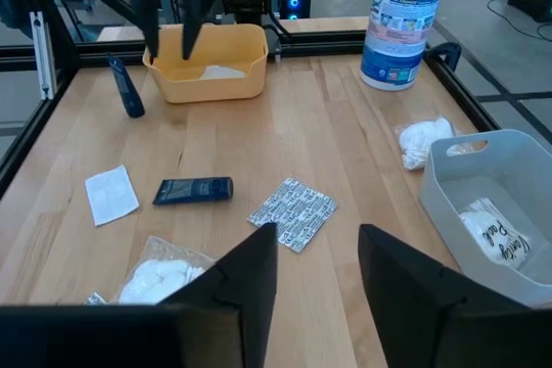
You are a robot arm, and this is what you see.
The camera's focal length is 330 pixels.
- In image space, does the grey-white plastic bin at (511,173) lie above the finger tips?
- Yes.
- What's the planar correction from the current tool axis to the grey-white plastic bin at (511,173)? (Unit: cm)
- The gripper should go 28.5 centimeters right and 8.8 centimeters down.
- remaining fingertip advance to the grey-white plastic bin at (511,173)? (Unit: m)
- Approximately 0.323 meters.
